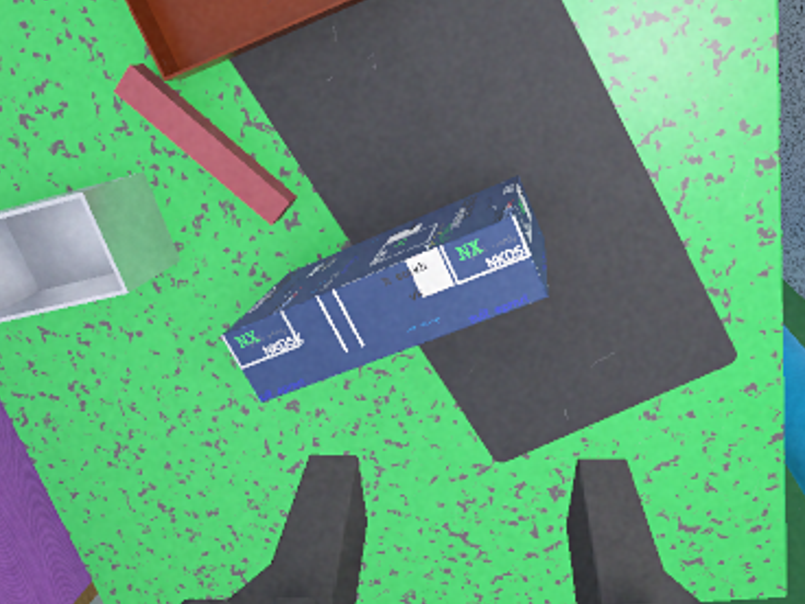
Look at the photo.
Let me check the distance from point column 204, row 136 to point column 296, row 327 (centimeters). 17.0 centimetres.
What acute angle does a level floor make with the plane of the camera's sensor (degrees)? 24 deg.
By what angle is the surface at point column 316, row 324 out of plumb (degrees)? 90 deg.
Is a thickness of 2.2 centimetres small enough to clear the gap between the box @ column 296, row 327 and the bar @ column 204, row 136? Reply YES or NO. YES.
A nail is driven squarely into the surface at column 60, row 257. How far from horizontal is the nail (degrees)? 90 deg.
